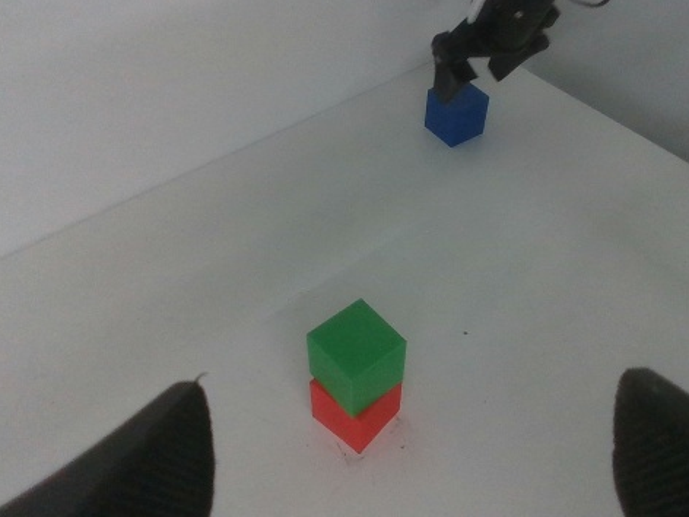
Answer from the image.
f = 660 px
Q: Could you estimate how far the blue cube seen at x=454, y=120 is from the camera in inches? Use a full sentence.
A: In camera coordinates, the blue cube seen at x=454, y=120 has a depth of 28.9 in.
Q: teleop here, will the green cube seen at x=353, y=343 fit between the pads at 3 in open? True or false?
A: True.
